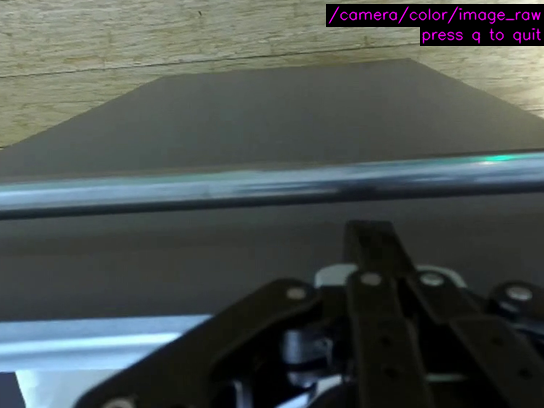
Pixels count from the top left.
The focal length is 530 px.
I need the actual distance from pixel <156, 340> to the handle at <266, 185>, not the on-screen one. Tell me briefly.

~0.061 m

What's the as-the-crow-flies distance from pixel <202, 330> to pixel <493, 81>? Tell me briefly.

Roughly 0.994 m.

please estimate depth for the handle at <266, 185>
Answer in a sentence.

That's 0.179 m.

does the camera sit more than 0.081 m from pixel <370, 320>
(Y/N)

Y

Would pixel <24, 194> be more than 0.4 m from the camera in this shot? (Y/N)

N

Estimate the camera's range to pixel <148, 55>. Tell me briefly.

About 1.007 m.

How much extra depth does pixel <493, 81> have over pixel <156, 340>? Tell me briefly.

About 0.809 m further away.

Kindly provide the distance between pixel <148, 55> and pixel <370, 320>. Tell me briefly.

Looks like 0.987 m.

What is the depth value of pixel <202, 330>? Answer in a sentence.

The camera is 0.107 m from pixel <202, 330>.

